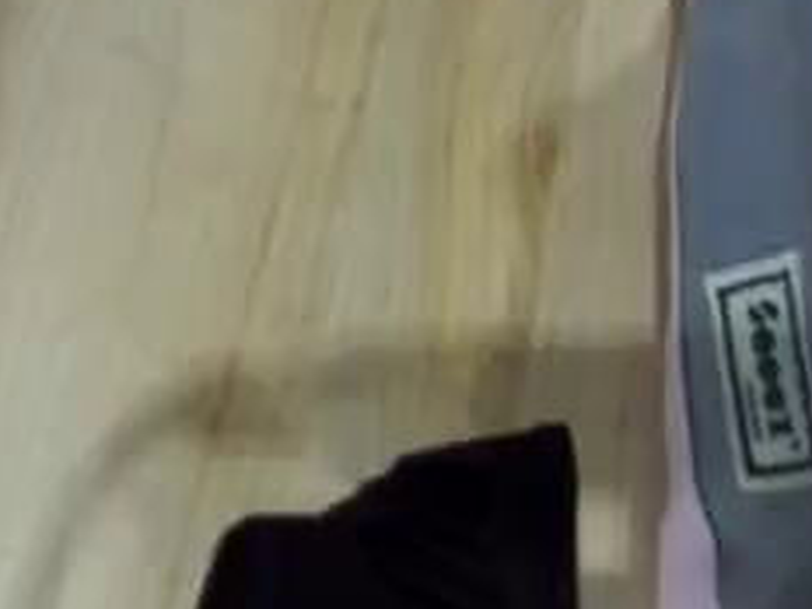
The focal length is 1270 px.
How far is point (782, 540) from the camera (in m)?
0.22
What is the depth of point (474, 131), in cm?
28.9
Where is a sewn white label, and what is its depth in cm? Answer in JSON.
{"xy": [778, 442], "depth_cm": 22.0}
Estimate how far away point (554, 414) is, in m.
0.28
